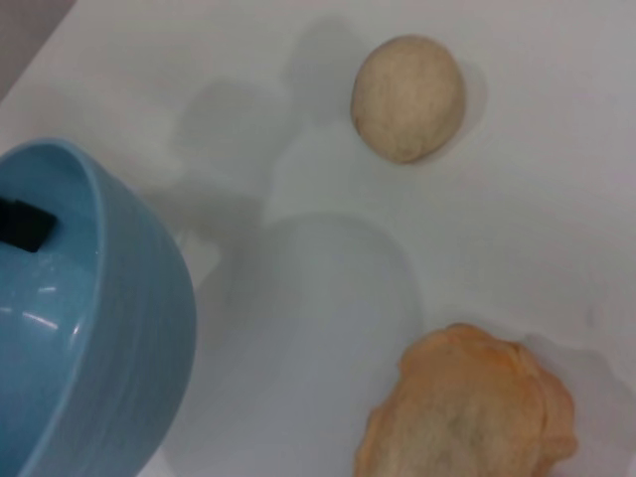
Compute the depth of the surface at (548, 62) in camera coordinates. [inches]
about 11.6 in
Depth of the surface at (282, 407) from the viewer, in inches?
about 11.2 in
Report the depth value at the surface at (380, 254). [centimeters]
about 29.5 cm
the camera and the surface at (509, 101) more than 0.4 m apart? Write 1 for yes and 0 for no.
0
